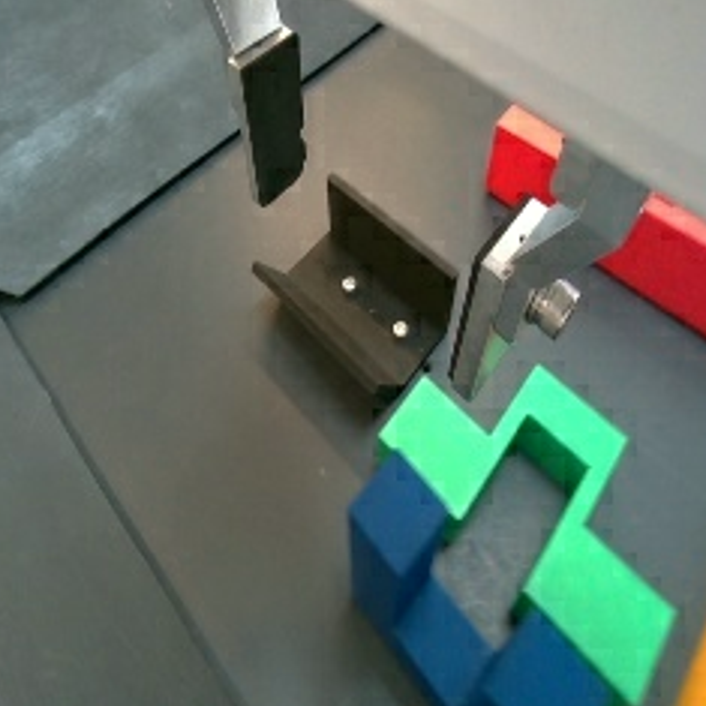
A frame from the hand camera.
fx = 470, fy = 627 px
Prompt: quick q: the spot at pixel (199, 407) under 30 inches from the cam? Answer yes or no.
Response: yes

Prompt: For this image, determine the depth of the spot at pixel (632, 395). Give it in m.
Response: 0.329

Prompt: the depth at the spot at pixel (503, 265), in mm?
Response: 109

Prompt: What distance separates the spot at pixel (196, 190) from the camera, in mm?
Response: 434

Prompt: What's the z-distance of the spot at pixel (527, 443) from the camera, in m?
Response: 0.304

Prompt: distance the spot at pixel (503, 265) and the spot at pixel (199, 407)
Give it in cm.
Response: 26.6

